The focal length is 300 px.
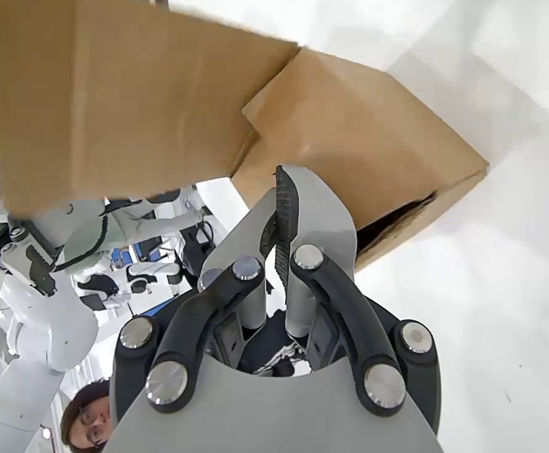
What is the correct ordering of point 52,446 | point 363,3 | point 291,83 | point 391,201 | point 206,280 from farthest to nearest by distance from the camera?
1. point 52,446
2. point 363,3
3. point 291,83
4. point 391,201
5. point 206,280

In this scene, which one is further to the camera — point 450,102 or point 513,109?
point 450,102

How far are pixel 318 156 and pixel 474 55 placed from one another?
0.09 metres

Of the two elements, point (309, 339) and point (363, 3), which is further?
point (363, 3)

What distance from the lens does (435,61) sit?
13.5cm

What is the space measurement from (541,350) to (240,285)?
0.590ft

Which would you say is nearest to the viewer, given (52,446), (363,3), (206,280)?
(206,280)

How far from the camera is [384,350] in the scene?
0.212 feet

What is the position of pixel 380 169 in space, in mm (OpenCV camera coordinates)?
(39, -21, 109)

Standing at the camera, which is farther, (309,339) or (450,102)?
(450,102)

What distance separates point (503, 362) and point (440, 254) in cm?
7.5

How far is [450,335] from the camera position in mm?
207

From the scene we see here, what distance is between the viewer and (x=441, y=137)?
0.423 ft

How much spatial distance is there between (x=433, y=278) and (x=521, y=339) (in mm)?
58

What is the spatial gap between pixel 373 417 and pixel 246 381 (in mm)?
25

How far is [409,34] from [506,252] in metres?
0.13

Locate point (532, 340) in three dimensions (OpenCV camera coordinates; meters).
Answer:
(0.142, 0.065, 0.158)

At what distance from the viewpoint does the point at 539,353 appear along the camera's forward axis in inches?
6.17

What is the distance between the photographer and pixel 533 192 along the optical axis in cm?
12.6

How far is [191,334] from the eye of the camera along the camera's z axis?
70 mm

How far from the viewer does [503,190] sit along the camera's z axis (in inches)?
5.41

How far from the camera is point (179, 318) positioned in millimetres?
73

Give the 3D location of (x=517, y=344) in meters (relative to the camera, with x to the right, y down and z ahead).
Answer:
(0.139, 0.070, 0.167)
